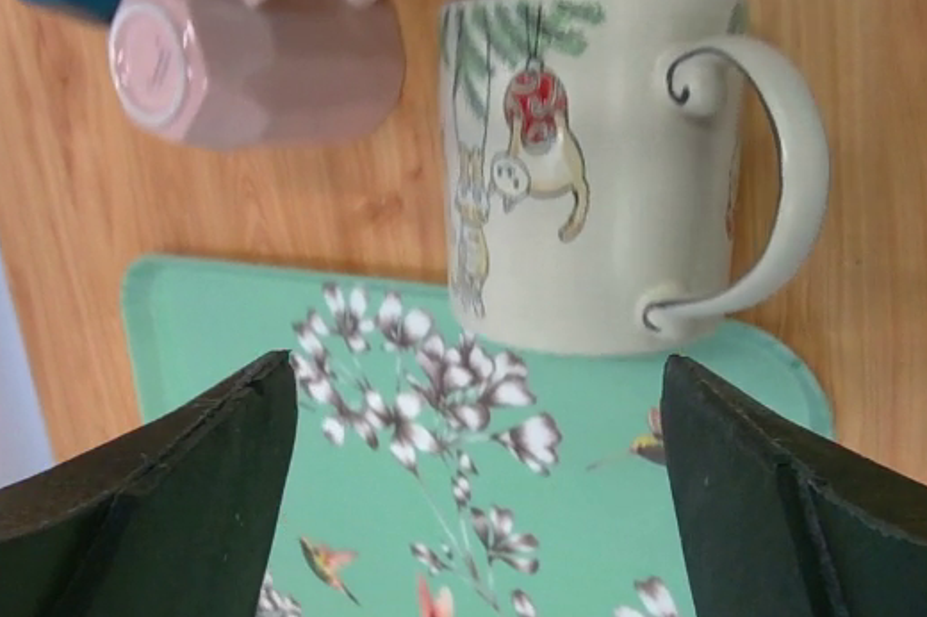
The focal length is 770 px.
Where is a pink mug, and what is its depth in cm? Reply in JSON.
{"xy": [254, 52], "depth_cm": 30.1}
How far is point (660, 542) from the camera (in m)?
0.355
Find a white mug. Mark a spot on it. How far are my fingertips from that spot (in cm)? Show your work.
Where the fingertips would meet: at (479, 374), depth ≈ 14.9 cm
White mug: at (596, 75), depth ≈ 21.4 cm
Ahead = object depth − fingertip depth = 21.4 − 14.9 = 6.5 cm
Right of the fingertips ≈ 3.2 cm
Down from the fingertips ≈ -7.5 cm
Distance = √(ahead² + right² + down²) = √(6.5² + 3.2² + (-7.5)²) = 10.4 cm
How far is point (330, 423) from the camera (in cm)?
45.8
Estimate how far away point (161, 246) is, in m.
0.513
